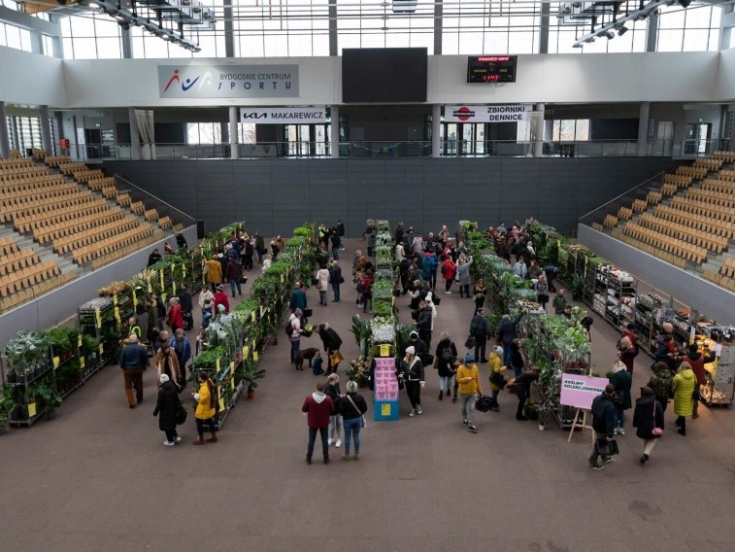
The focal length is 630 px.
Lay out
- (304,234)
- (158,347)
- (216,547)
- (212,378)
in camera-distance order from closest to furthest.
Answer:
(216,547) < (212,378) < (158,347) < (304,234)

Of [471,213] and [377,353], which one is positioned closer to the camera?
[377,353]

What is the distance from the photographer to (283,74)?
28.0 meters

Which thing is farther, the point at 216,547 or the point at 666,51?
the point at 666,51

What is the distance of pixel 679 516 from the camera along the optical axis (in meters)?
7.94

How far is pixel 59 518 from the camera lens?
26.2 ft

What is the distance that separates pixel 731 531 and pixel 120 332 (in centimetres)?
1190

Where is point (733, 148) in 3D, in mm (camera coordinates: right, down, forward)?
(15917, -5553, 27535)

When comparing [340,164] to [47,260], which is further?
[340,164]

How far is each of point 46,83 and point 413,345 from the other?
2312 cm

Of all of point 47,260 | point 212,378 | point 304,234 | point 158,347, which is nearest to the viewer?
point 212,378

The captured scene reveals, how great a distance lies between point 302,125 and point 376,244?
12.4 meters

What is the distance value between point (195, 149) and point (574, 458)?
2403 centimetres

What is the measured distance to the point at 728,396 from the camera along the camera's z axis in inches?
447

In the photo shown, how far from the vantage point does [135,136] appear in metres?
28.9

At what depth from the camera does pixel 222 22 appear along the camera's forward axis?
29.2 metres

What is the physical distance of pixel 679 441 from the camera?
9.99 metres

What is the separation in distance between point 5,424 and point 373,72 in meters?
21.4

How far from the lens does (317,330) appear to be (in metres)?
15.7

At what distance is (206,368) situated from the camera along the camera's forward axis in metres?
10.3

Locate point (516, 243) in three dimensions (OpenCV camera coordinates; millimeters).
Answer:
(5368, -1177, 22886)

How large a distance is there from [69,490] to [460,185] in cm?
2319

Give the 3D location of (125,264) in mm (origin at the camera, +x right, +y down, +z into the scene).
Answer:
(-8110, -376, 21256)
